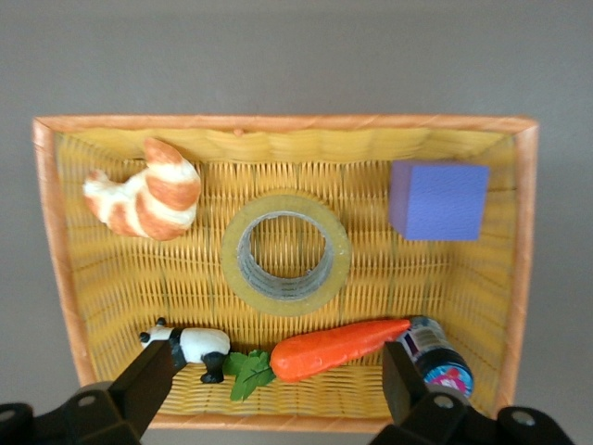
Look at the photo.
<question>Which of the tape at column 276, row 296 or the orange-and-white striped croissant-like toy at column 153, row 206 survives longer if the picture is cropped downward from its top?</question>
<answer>the tape</answer>
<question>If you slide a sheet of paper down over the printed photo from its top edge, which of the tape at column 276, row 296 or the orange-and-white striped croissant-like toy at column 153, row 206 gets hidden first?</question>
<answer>the orange-and-white striped croissant-like toy</answer>
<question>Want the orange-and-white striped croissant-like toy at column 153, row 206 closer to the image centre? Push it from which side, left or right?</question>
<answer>left</answer>
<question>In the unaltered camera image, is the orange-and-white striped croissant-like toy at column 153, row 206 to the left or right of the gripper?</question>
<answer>left</answer>
